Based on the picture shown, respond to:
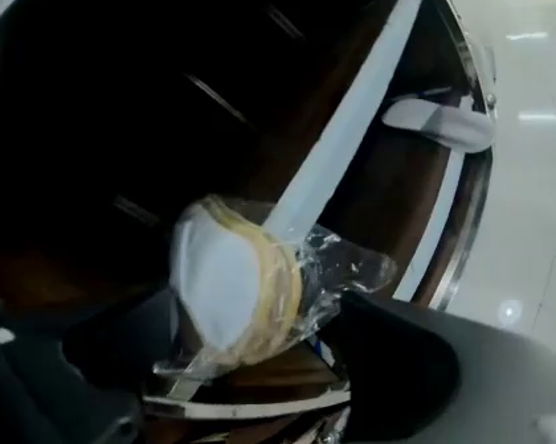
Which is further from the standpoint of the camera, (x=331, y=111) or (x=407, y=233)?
(x=407, y=233)

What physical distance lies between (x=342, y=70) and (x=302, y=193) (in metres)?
0.197

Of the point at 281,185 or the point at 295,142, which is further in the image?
the point at 295,142

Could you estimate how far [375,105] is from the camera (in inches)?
7.29

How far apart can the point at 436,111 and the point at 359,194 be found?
28.9 centimetres

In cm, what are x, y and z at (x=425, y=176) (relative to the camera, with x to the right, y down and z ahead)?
(32.0, -8.8, 37.7)

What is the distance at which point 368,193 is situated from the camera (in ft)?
1.534

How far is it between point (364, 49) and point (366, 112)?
0.118 m

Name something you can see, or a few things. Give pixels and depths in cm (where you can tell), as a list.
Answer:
- white slipper (229, 279)
- dark metal-framed shelf (387, 197): 42.7 cm

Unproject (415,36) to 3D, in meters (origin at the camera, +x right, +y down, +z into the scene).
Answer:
(0.378, -0.462, 0.337)

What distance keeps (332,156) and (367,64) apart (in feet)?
0.435

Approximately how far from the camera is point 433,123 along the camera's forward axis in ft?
1.241

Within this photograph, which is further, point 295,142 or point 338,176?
point 295,142

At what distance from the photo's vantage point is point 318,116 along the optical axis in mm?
203

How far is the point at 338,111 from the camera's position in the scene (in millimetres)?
177

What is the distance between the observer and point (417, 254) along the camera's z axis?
0.334m

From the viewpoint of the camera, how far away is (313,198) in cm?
17.5

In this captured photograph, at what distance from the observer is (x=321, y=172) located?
17.5 centimetres
